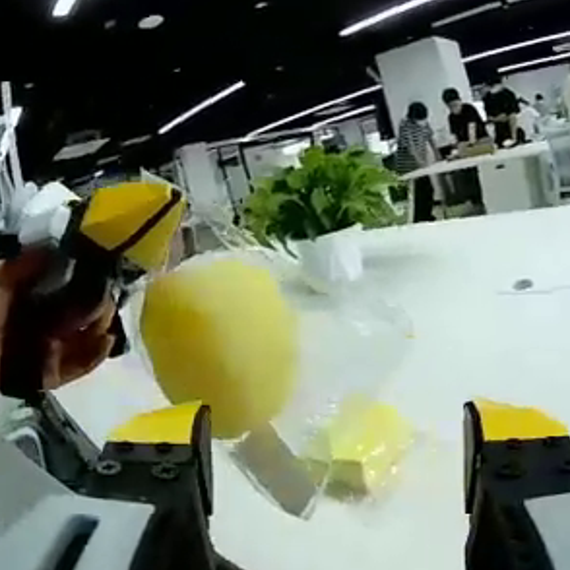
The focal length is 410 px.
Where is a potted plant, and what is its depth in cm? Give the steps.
Position in the image: (311, 206)
Edges: (295, 250), (363, 149)
Span in pixels = √((363 − 295)² + (250 − 149)²) = 122 px
Physical span ≈ 28.5 cm
Distance = focal length × physical span ÷ span in pixels = 410 × 28.5 ÷ 122 = 95.8 cm
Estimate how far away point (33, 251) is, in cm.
18.0
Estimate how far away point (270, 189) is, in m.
0.914
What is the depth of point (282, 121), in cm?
563.3
